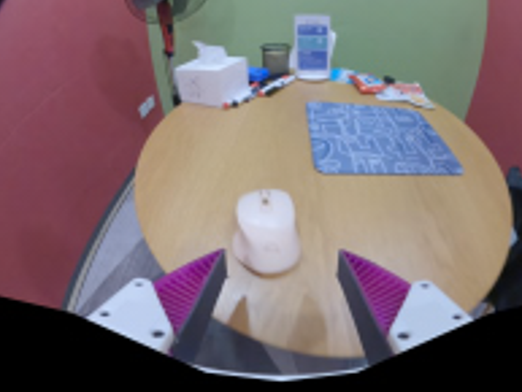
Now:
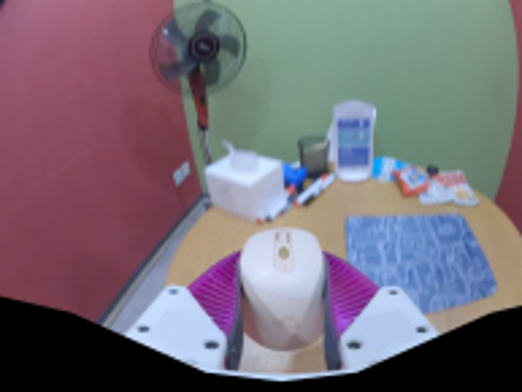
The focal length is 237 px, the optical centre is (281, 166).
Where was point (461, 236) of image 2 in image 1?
[418, 125]
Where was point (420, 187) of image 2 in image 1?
[376, 88]
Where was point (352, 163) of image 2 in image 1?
[312, 66]
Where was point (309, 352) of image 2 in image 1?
hidden
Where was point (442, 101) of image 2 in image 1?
[403, 36]
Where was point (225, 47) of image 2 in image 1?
out of view
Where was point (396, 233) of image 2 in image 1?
[354, 115]
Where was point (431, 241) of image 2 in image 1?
[389, 124]
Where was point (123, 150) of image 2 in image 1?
[92, 85]
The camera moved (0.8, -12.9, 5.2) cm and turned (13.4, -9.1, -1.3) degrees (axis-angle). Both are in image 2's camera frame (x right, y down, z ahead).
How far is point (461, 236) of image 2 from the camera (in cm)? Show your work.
Same point in image 1: (418, 125)
Lens distortion: too large to triangulate
Depth ≈ 37.5 cm
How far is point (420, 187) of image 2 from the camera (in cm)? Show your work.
Same point in image 1: (376, 88)
Lens distortion: too large to triangulate
Depth ≈ 53.2 cm
